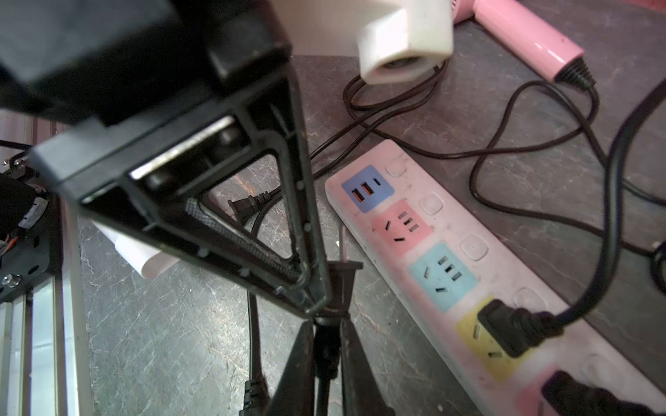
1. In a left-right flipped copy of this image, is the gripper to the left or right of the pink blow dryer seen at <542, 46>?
right
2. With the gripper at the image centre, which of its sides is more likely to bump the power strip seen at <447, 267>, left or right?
right
